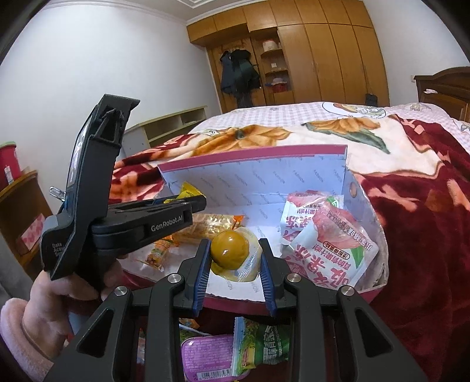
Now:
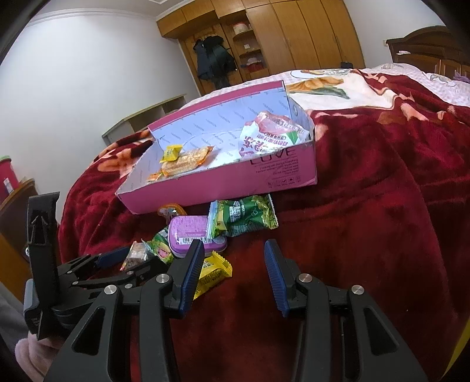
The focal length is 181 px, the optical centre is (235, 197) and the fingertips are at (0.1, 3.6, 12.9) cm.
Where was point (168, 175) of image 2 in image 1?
[178, 244]
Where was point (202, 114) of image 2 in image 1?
[231, 167]
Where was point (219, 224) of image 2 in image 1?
[248, 364]
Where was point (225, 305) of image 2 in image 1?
out of view
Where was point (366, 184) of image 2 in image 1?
[410, 319]
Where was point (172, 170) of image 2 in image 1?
[184, 239]
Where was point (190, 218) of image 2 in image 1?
[207, 342]
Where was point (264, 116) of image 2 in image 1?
[326, 214]
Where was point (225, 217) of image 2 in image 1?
[257, 358]
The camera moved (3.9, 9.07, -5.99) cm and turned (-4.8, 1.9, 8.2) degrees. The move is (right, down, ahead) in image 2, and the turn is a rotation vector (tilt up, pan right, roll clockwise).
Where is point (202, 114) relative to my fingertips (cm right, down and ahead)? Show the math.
Same point in image 1: (231, 167)
Lens distortion: too large to triangulate
Depth ≈ 29.8 cm
Right of the camera ≈ -6.0 cm
Down from the camera ≈ -15.0 cm
From the fingertips = (right, down, depth) − fingertips = (-6.0, -15.0, 29.8) − (0.1, 3.6, 12.9) = (-6.1, -18.6, 16.9) cm
Between the fingers? no
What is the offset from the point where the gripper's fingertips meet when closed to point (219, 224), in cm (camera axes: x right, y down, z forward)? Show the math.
Same point in image 1: (248, 364)
Lens distortion: too large to triangulate
Depth ≈ 16.4 cm
Right of the camera = (x − centre x) × depth ÷ focal length = (219 − 235) × 16.4 ÷ 181 = -1.4 cm
Down from the camera = (y − centre y) × depth ÷ focal length = (224 − 197) × 16.4 ÷ 181 = 2.4 cm
From the fingertips = (right, down, depth) − fingertips = (-1.4, 2.4, 16.4) − (0.1, 3.6, 12.9) = (-1.5, -1.2, 3.5) cm
Between the fingers? no
